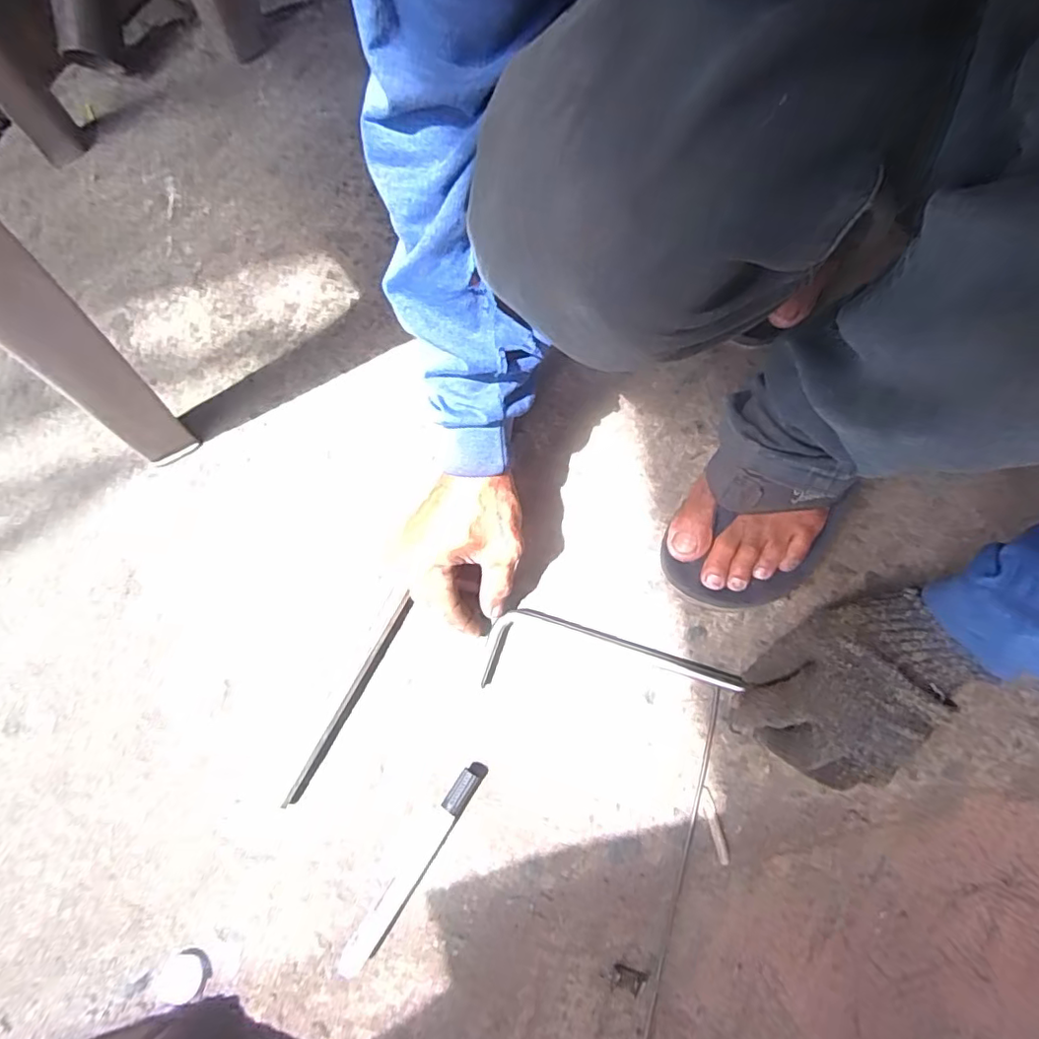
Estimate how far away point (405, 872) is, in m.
0.383
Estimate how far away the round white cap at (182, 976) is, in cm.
37.2
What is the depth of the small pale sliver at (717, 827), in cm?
39.4
